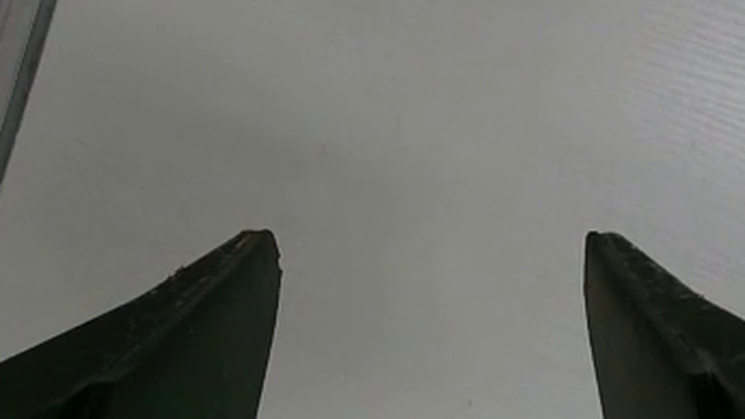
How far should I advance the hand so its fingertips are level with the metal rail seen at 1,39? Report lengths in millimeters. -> 140 mm or so.
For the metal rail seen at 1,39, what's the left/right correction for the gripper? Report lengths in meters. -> About 0.156 m left.
